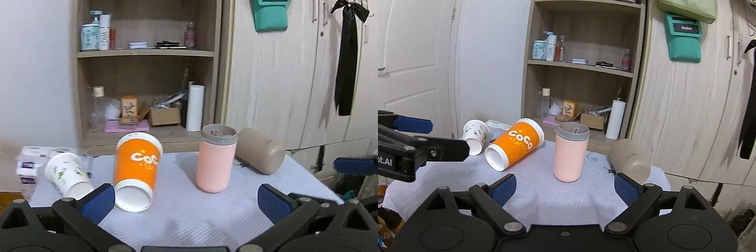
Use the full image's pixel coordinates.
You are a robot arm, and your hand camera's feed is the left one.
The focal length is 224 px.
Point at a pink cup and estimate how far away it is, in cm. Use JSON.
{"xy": [215, 158], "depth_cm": 36.2}
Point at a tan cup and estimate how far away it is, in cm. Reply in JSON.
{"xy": [260, 151], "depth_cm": 44.5}
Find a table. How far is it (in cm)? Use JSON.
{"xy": [211, 218], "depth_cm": 33.4}
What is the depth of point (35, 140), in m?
1.020
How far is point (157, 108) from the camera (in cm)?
89.2
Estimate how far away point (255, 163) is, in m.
0.457
